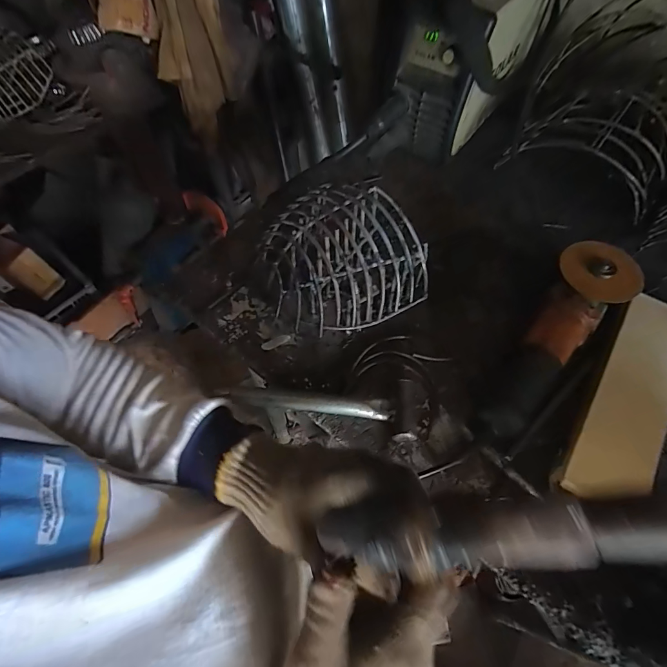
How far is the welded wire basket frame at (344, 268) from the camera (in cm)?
50.0
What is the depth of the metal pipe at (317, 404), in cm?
44.4
